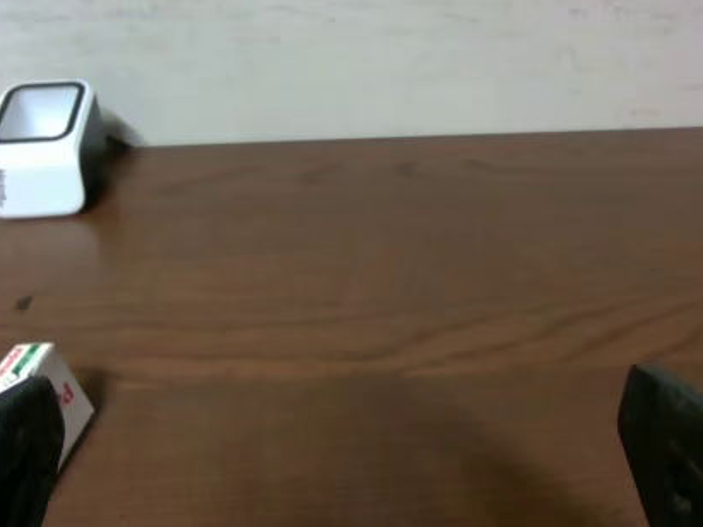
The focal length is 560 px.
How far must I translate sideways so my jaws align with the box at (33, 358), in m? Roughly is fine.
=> 0.14 m to the left
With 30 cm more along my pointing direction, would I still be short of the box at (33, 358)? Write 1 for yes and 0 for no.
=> 0
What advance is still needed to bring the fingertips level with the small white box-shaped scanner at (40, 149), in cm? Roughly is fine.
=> roughly 37 cm
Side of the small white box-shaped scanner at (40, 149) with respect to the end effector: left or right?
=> left
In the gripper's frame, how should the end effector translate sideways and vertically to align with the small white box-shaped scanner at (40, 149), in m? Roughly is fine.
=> 0.24 m to the left and 0.07 m down
